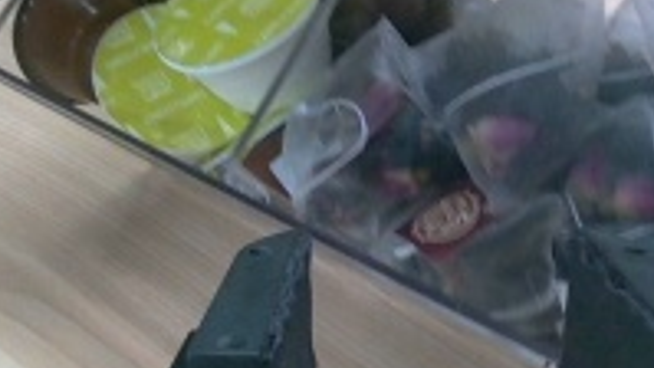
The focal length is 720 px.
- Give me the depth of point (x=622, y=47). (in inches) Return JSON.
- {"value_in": 6.5}
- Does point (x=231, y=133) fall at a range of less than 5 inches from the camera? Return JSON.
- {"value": false}
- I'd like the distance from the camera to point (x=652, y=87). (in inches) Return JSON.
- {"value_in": 6.1}
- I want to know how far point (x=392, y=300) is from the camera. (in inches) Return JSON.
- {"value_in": 9.4}
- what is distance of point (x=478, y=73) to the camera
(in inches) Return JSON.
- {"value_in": 6.7}
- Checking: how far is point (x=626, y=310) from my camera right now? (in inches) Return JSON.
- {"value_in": 3.2}
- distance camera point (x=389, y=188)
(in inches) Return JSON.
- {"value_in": 6.5}
